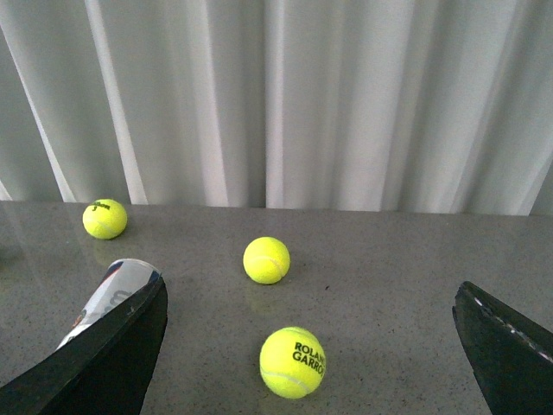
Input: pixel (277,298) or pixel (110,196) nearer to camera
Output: pixel (277,298)
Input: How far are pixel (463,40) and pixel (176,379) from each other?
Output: 647 mm
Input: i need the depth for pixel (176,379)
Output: 373 mm
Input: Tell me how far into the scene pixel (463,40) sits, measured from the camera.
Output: 555 mm
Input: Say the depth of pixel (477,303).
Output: 88 mm
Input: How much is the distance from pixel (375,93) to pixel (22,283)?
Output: 633 mm
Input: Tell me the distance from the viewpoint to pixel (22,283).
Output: 507 mm
